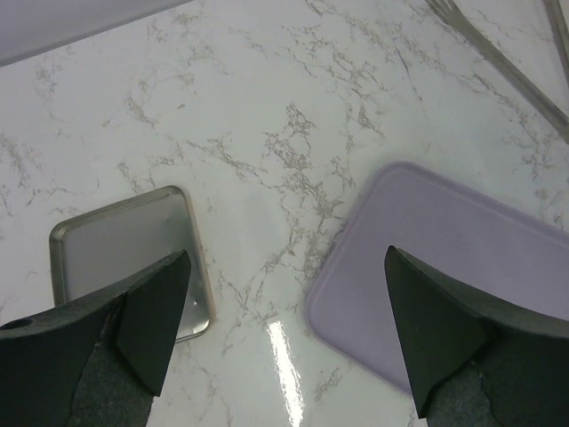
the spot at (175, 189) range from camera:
43.8 centimeters.
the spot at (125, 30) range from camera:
51.9 centimeters.
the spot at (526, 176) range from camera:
38.3 centimeters.
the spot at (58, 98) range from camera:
50.6 centimeters.
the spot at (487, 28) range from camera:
43.5 centimeters.
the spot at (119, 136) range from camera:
47.3 centimeters.
